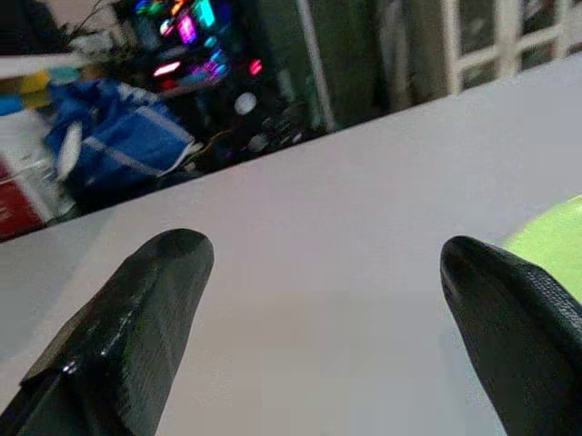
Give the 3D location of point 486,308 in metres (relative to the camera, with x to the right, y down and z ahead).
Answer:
(0.041, 0.020, 0.079)

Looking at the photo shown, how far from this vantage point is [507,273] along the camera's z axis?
74mm

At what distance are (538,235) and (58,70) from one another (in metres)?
0.98

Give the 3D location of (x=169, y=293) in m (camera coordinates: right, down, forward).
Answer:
(-0.026, 0.016, 0.077)

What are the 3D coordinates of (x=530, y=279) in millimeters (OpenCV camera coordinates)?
(45, 12, 71)

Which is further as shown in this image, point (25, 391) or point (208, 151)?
point (208, 151)

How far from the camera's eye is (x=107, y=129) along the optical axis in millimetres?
753

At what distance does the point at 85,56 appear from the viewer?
105.0 centimetres

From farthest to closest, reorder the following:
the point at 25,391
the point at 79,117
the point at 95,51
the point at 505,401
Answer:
the point at 95,51 > the point at 79,117 > the point at 505,401 > the point at 25,391

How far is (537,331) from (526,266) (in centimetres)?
1.5

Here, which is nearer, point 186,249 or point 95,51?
point 186,249

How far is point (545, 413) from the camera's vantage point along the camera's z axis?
6.4 centimetres

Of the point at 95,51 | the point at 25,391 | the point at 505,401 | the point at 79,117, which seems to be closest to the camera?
the point at 25,391

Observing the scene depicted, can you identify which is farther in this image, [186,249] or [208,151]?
[208,151]

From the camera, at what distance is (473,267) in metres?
0.08

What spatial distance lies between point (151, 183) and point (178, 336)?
2.498ft

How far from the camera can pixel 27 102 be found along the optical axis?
774 millimetres

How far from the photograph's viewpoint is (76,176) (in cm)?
74.8

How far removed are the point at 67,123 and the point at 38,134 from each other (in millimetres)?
93

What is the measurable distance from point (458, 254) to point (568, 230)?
0.23 m

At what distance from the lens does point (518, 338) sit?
0.07 metres

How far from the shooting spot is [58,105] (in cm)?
74.4

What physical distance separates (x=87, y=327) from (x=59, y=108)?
842 millimetres
